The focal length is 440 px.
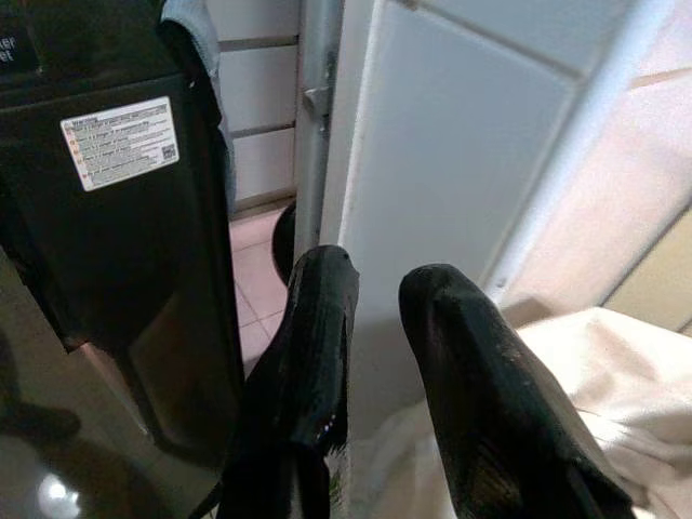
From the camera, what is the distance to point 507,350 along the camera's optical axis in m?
0.07

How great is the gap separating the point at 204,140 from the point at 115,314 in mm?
165

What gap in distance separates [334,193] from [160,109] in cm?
13.3

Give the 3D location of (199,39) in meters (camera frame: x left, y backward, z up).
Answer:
(0.086, -0.257, 0.126)

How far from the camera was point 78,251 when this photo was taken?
0.29 m

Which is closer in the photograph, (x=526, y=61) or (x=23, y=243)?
(x=526, y=61)

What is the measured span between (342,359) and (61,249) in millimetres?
291

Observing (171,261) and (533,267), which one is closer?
(533,267)

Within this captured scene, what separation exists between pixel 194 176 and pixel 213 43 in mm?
89

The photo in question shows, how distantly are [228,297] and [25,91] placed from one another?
0.24m

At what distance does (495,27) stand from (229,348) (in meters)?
0.41

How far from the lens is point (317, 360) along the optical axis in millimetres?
62

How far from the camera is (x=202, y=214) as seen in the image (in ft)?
1.11

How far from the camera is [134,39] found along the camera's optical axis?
0.780ft

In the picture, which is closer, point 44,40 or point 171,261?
point 44,40

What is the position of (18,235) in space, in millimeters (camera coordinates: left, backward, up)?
(200, -267, 11)

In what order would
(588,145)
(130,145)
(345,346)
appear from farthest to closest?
(130,145) → (588,145) → (345,346)

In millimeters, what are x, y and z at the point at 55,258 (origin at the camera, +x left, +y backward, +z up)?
(193, -290, -3)

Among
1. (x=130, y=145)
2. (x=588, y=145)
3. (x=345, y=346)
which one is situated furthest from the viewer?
(x=130, y=145)

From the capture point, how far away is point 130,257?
1.065 ft

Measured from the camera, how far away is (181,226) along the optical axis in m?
0.33

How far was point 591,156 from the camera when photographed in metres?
0.18

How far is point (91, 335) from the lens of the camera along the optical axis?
355 millimetres
